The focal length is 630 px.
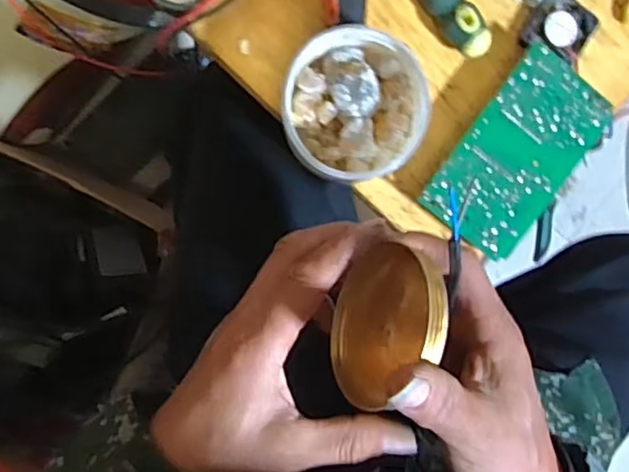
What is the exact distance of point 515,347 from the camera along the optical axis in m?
0.31

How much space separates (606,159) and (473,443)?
2.692 ft

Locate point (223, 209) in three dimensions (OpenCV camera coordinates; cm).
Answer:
(-7.9, -2.2, 56.1)

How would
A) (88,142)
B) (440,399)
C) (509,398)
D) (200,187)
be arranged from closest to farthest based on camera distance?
(440,399)
(509,398)
(200,187)
(88,142)

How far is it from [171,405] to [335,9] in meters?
0.25

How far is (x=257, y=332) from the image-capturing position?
303mm

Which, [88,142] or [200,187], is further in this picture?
[88,142]

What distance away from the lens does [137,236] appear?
79.1cm

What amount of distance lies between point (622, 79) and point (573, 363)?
271 mm

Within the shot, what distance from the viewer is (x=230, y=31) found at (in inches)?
16.25

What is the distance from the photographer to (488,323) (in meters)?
0.31

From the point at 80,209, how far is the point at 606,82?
1.997ft

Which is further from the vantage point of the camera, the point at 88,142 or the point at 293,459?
the point at 88,142

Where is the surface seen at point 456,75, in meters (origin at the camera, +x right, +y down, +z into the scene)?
(0.094, -0.105, 0.419)

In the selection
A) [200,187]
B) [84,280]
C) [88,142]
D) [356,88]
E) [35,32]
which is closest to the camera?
[356,88]

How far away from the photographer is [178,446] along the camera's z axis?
0.30 meters

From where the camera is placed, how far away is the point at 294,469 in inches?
11.70

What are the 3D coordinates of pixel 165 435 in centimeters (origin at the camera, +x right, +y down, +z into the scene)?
(-7.5, 10.1, 31.3)

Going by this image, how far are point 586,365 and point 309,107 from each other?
1.227 feet

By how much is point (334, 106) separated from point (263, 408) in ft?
0.62

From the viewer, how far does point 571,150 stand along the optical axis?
0.40m

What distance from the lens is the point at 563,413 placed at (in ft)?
1.75
